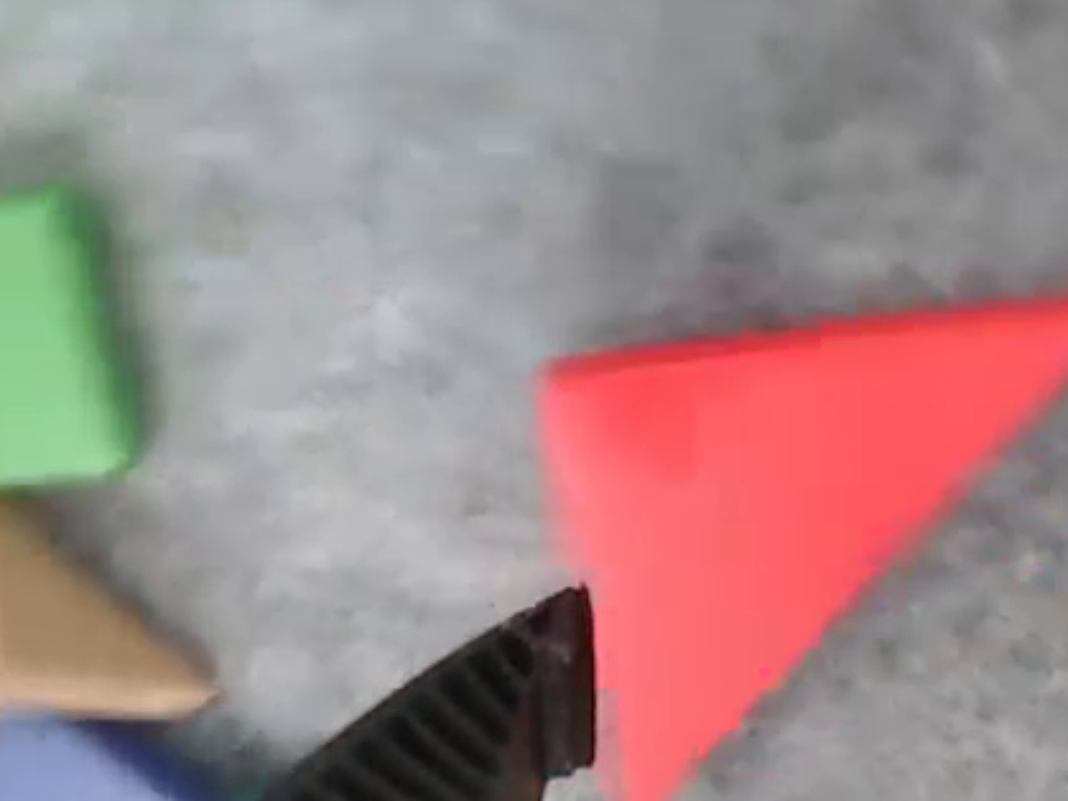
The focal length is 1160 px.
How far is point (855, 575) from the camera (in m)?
0.148
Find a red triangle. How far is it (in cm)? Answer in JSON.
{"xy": [740, 480], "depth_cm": 14.3}
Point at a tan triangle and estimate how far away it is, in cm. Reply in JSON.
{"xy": [31, 633], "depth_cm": 15.4}
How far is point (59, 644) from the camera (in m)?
0.157
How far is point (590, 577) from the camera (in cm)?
15.0
